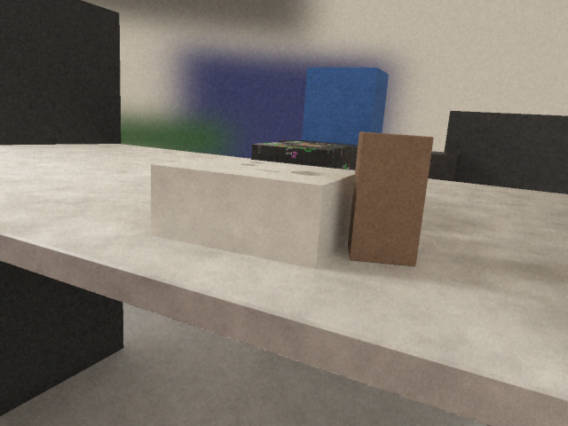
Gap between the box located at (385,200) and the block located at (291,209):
0.5 centimetres
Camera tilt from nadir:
78 deg
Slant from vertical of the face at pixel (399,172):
0 deg
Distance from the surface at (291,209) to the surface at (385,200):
8.5 centimetres
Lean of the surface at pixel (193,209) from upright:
0 deg
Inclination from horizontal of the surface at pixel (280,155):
90 deg
